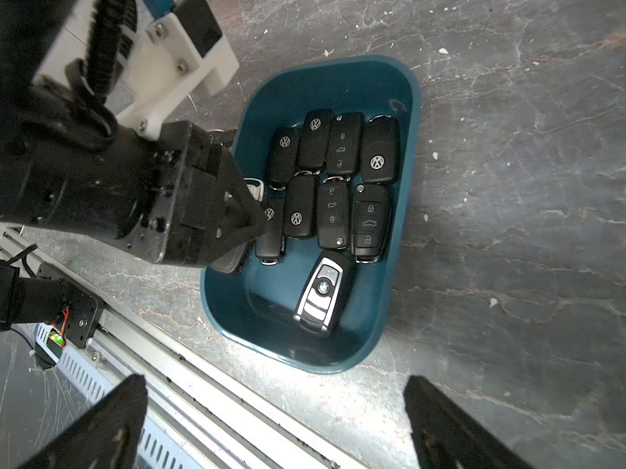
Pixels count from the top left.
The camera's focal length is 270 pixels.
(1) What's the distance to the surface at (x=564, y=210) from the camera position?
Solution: ~23.0 cm
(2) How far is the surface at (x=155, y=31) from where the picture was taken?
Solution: ~13.6 cm
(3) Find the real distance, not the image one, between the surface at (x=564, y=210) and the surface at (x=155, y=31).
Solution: ~30.5 cm
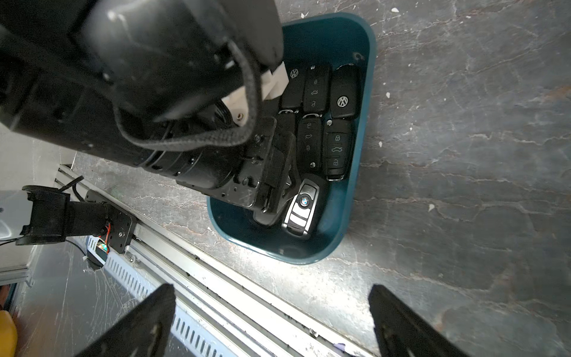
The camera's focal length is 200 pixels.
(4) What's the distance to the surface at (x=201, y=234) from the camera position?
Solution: ~32.3 cm
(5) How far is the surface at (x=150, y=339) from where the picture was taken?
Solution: ~7.8 cm
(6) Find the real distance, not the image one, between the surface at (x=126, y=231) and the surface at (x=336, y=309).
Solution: ~39.6 cm
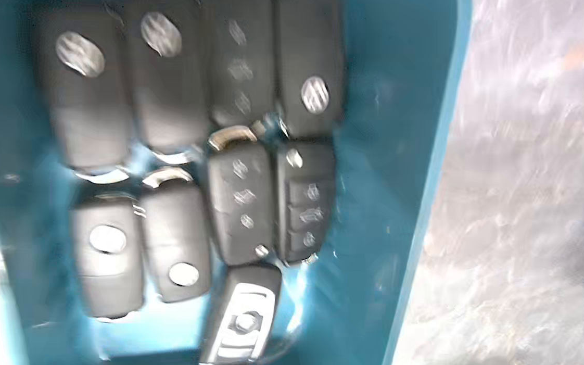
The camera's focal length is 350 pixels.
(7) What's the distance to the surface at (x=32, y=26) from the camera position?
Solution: ~11.6 cm
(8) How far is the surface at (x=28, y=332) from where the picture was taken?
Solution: ~10.7 cm
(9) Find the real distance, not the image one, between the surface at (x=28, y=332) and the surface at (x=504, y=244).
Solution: ~31.5 cm
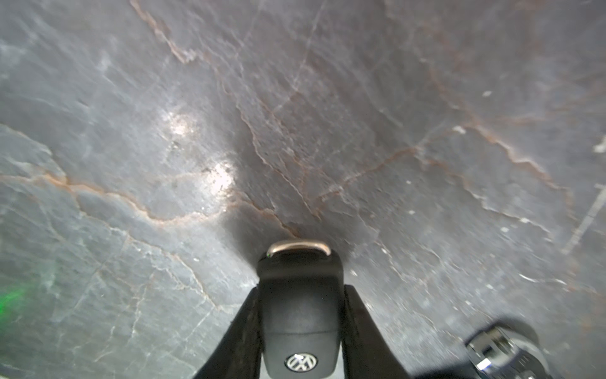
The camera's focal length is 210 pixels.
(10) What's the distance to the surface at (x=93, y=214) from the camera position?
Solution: ~8.5 cm
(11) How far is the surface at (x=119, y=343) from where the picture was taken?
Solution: ~11.3 cm
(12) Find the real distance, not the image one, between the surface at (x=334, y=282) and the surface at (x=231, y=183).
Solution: ~5.4 cm
